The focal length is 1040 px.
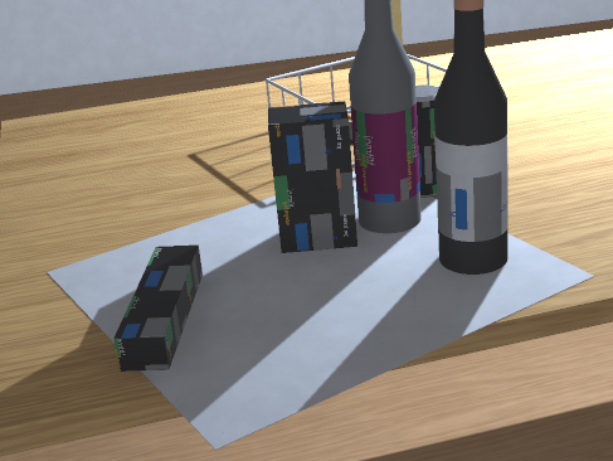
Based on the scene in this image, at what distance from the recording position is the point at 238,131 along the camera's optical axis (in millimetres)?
1577

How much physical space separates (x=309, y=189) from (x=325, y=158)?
42 mm

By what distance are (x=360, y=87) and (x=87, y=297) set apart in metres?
0.38

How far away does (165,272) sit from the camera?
1.10 metres

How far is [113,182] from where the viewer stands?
1439 mm

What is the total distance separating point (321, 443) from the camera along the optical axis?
87.63 inches

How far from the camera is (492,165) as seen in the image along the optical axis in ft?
3.49

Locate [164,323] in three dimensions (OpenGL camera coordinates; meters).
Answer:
(-0.137, -0.089, -1.007)

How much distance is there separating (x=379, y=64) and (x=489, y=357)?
1.45 meters

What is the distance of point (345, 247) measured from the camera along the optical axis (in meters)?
1.20

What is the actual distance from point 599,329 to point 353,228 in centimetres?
151.4

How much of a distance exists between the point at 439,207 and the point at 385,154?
106 millimetres

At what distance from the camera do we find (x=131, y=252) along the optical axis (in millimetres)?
1236

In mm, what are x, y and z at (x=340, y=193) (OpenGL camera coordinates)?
(38, 42, -1169)

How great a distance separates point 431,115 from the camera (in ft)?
4.11

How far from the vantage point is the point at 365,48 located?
3.762ft

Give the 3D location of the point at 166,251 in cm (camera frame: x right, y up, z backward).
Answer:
(-15.3, -2.3, -114.5)

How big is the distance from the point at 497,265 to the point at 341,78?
0.73 meters
